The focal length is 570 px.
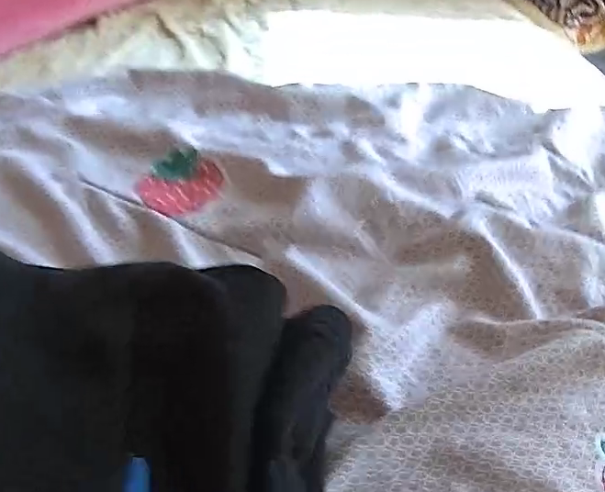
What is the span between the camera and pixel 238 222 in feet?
0.992

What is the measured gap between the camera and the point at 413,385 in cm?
21.5

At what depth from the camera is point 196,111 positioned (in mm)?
424

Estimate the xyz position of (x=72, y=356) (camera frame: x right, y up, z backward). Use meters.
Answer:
(-0.074, -0.035, -0.169)

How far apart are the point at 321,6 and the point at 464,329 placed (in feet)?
2.550

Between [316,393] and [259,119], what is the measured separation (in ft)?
0.949

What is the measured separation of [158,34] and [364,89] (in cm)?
40.3

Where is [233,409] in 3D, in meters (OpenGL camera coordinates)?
(-0.018, -0.045, -0.149)

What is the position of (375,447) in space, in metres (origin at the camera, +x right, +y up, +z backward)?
(0.028, -0.070, -0.191)

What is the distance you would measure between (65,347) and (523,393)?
174 mm

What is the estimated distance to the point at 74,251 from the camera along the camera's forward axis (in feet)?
0.930

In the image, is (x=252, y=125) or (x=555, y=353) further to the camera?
(x=252, y=125)

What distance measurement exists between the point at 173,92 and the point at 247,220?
0.206 meters

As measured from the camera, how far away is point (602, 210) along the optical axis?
12.89 inches

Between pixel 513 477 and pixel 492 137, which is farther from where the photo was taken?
pixel 492 137

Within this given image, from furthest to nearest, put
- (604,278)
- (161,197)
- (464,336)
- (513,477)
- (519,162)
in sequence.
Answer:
(519,162)
(161,197)
(604,278)
(464,336)
(513,477)

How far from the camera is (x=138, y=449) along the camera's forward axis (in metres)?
0.143

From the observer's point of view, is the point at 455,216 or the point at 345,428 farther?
the point at 455,216

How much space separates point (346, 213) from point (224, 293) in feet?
0.433

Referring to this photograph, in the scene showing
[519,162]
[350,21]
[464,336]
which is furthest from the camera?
[350,21]

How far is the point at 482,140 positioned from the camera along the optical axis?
1.380ft

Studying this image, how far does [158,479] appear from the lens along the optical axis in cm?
13.5

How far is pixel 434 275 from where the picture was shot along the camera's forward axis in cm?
27.0
